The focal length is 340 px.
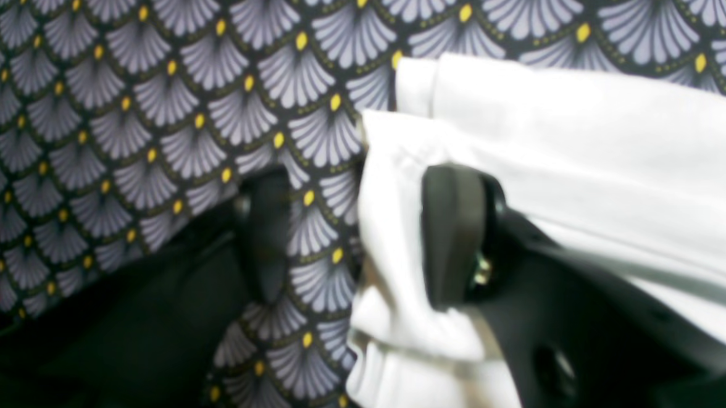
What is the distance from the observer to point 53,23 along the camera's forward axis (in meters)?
0.151

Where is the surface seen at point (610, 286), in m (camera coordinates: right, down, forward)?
(0.045, 0.015, 0.060)

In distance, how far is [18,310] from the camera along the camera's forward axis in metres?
0.170

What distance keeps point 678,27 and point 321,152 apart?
0.126 metres

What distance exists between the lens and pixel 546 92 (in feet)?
0.384

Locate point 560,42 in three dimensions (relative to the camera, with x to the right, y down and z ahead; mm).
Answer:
(68, -55, 115)

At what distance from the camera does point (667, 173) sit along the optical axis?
4.08 inches

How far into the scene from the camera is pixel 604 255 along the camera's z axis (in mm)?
109

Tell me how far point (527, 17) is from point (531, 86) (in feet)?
0.077

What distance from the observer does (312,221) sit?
0.136 m

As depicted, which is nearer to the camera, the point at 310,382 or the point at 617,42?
the point at 617,42

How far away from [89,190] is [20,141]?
0.152 feet

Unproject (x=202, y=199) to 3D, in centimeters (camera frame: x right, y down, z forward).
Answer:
(-7.0, -0.2, 14.4)

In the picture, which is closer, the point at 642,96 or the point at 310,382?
the point at 642,96

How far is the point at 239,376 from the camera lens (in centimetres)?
14.7

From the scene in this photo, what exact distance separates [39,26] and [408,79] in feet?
0.568

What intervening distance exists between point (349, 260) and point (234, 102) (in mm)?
80

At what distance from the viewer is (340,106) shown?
0.131m

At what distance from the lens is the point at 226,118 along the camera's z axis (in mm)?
139

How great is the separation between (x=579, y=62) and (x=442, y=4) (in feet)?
0.169

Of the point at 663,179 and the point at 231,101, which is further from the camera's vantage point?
the point at 231,101
